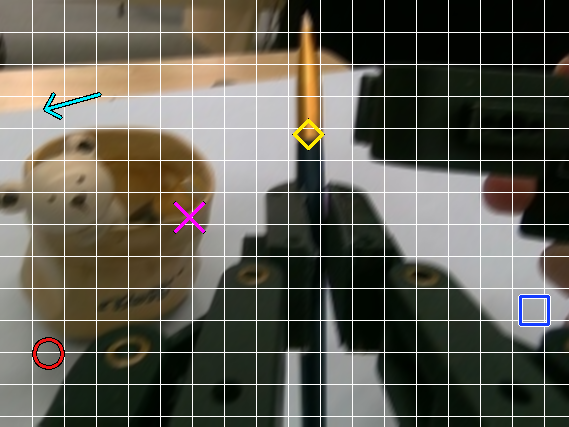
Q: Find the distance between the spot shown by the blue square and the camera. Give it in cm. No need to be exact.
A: Looks like 30 centimetres.
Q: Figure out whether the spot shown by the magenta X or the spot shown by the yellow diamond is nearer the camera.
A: The nearer one is the spot shown by the yellow diamond.
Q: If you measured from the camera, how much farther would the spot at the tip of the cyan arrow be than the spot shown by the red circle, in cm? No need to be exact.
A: By about 12 centimetres.
